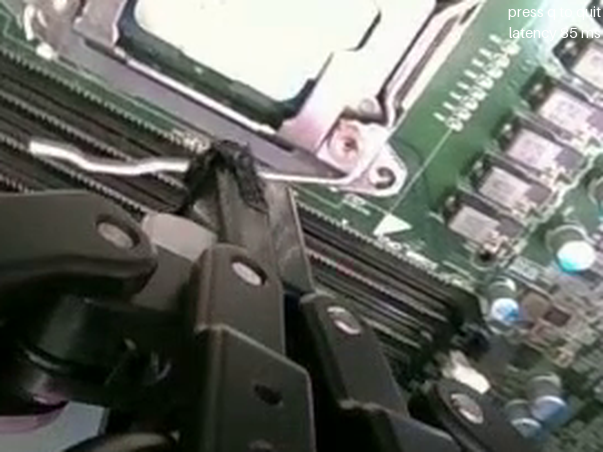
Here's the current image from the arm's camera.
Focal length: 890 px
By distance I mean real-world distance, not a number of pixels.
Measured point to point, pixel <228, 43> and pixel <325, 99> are 2.4 centimetres apart.
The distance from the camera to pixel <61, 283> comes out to 10.3 centimetres.
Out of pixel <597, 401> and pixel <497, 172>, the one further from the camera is pixel <597, 401>.
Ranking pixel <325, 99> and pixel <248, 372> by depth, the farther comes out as pixel <325, 99>.
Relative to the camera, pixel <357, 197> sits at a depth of 21.3 centimetres.
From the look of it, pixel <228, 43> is 18.6 centimetres from the camera.
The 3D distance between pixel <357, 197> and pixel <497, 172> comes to 3.2 centimetres.
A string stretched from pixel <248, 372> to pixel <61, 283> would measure 2.5 centimetres.
